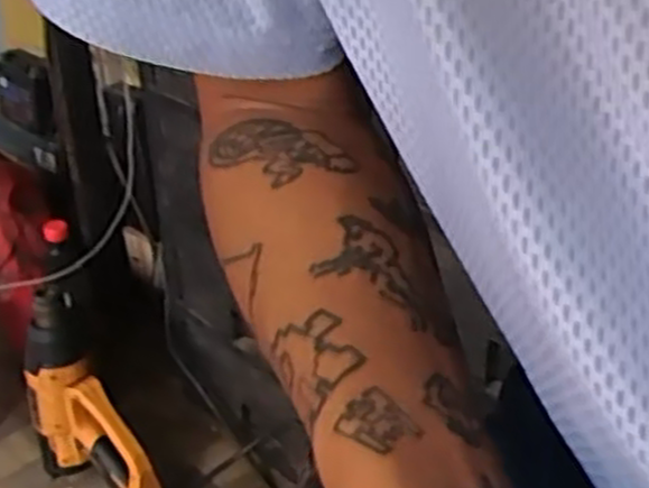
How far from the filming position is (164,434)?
1237 mm

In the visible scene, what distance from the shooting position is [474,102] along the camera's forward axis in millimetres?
193

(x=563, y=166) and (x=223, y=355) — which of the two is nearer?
(x=563, y=166)

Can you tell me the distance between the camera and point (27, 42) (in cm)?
142.7

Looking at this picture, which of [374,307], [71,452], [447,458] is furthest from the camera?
[71,452]

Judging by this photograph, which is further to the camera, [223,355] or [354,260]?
[223,355]

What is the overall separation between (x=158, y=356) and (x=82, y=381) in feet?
0.746

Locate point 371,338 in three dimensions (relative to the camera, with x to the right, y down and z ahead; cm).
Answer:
(1.4, 2.9, 27.3)

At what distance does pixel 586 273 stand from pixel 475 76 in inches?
1.91

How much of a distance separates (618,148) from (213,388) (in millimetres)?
1042

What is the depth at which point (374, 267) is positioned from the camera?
0.305 m

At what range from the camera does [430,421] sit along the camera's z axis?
25.4 centimetres

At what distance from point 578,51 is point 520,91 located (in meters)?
0.019

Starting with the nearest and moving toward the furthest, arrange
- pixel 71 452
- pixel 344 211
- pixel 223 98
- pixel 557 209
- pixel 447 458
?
pixel 557 209 → pixel 447 458 → pixel 344 211 → pixel 223 98 → pixel 71 452

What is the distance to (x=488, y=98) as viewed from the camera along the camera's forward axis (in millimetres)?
192

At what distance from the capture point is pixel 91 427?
3.600ft

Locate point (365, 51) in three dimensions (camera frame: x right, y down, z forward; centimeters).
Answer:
(1.2, -5.8, 27.0)

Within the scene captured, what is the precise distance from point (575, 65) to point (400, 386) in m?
0.106

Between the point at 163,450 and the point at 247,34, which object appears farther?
the point at 163,450

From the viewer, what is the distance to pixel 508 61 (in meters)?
0.193

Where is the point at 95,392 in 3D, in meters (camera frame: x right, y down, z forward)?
(-0.273, 0.177, 1.069)

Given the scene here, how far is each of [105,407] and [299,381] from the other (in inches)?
32.81

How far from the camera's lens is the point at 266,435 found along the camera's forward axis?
1132 millimetres
